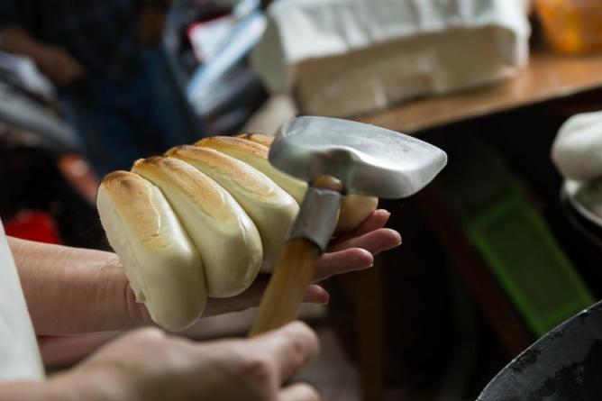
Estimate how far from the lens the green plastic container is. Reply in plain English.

2.77 m from the camera.

